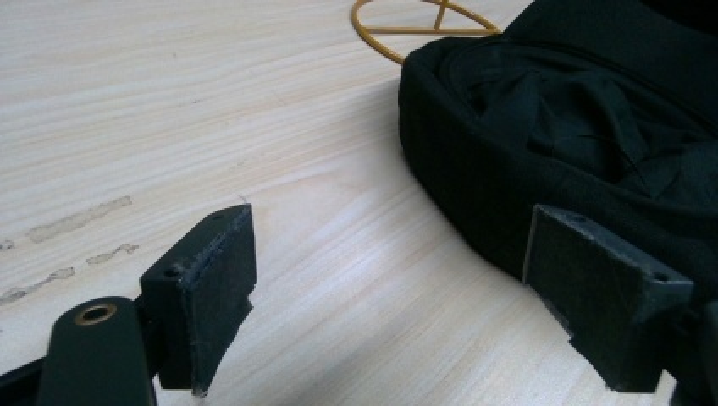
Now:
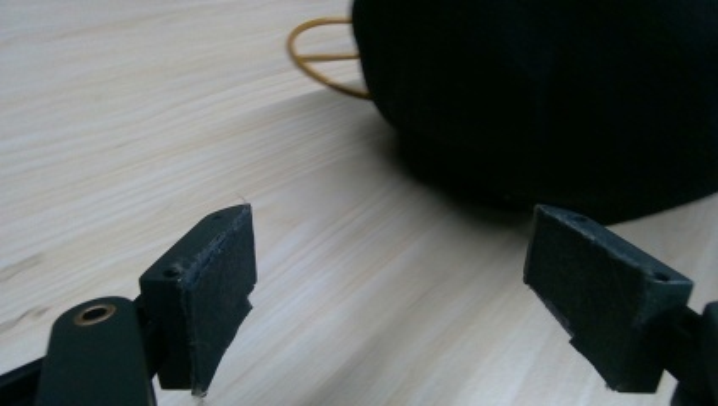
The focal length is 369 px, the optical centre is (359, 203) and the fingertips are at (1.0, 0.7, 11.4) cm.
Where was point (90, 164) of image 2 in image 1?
[169, 117]
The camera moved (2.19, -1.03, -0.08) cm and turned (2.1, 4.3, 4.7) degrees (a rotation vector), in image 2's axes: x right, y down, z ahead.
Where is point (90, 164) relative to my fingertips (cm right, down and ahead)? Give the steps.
In image 1: (169, 117)
Lens distortion: small
With the camera's turn undone = (169, 117) rotated by (-2.1, -4.3, -4.7) degrees = (128, 145)
Disparity in x = 128 - 90 = 38 px
Pixels from centre = 128 - 359 = -231 px
Depth = (focal length * move right - pixels from centre * move ahead) / disparity = (369 * 2.19 - (-231) * (-0.08)) / 38 = (808.11 - 18.48) / 38 = 789.63 / 38 = 20.8 cm
Right of the camera = (x - centre x) * depth / focal length = (90 - 359) * 20.8 / 369 = -15.2 cm
Down from the camera = (y - centre y) * depth / focal length = (164 - 203) * 20.8 / 369 = -2.2 cm
Offset = (right, down, depth) - fingertips = (-15.2, -2.2, 20.8) - (1.0, 0.7, 11.4) = (-16.2, -2.9, 9.4) cm
Is that point where the fingertips would close? no
